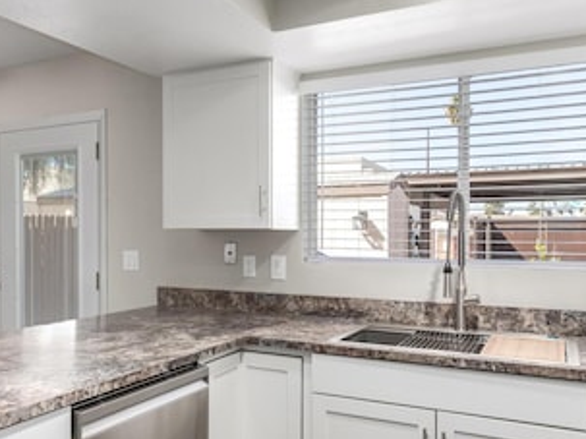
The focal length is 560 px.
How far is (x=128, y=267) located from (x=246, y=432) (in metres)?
1.31

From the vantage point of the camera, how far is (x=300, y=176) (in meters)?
2.74

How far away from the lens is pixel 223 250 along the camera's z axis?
2.87 metres

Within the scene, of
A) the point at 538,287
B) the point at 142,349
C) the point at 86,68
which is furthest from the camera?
the point at 86,68

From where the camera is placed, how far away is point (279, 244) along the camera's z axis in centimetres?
276

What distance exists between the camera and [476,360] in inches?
70.3

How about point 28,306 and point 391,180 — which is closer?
point 391,180

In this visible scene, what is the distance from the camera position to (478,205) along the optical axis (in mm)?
2479

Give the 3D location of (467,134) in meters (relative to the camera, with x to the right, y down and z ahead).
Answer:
(0.74, -0.36, 2.50)

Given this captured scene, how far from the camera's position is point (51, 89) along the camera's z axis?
3.33 meters

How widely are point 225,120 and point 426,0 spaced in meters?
1.01

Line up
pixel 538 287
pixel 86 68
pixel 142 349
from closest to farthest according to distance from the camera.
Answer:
pixel 142 349, pixel 538 287, pixel 86 68

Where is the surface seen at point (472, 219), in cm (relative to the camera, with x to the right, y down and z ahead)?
(77, 0, 248)

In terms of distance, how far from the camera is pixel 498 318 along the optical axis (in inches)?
92.0

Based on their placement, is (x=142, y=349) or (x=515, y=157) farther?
(x=515, y=157)

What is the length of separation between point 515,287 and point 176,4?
169 cm

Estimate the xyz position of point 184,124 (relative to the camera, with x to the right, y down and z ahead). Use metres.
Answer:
(-0.52, -0.45, 2.65)

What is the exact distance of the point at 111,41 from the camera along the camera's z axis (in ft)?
7.40

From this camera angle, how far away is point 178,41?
2260 millimetres

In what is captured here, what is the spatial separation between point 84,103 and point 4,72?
0.73m

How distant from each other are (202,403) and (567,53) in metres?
1.92

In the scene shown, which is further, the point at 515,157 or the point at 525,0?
the point at 515,157

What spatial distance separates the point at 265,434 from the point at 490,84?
1.71 metres
